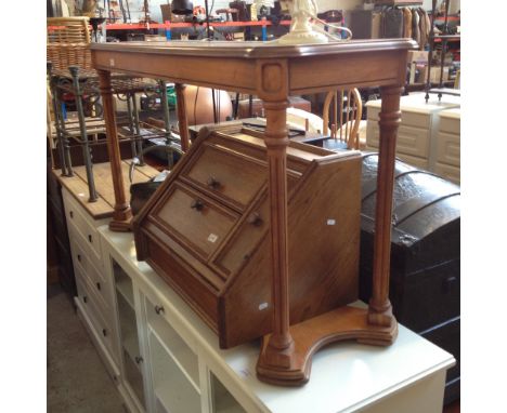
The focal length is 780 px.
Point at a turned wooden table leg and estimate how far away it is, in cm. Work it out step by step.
Position in the image: (277, 237)
Edge pixels: (275, 103), (280, 367)
Span in pixels = √((280 − 275)² + (367 − 103)²) = 264 px
Actual span ≈ 60.1 cm
Distance = focal length × actual span ÷ span in pixels = 780 × 60.1 ÷ 264 = 177.6 cm
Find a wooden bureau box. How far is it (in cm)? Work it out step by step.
Position in the image: (237, 231)
Edge pixels: (135, 236), (359, 227)
Span in pixels = √((359 − 135)² + (236 − 227)²) = 224 px
Actual span ≈ 58.6 cm
Distance = focal length × actual span ÷ span in pixels = 780 × 58.6 ÷ 224 = 204.1 cm
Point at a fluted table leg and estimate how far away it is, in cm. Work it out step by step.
Position in the image: (384, 208)
Edge pixels: (379, 324), (392, 87)
Span in pixels = √((392 − 379)² + (324 − 87)²) = 237 px
Actual span ≈ 60.0 cm
Distance = focal length × actual span ÷ span in pixels = 780 × 60.0 ÷ 237 = 197.5 cm
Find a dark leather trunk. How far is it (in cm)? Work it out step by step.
Position in the image: (418, 255)
Edge pixels: (399, 162), (451, 400)
Span in pixels = √((451 − 399)² + (400 − 162)²) = 244 px
Actual span ≈ 68.8 cm
Distance = focal length × actual span ÷ span in pixels = 780 × 68.8 ÷ 244 = 219.9 cm
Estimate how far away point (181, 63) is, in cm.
193.7
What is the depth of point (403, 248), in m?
2.098
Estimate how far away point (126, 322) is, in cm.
291.0
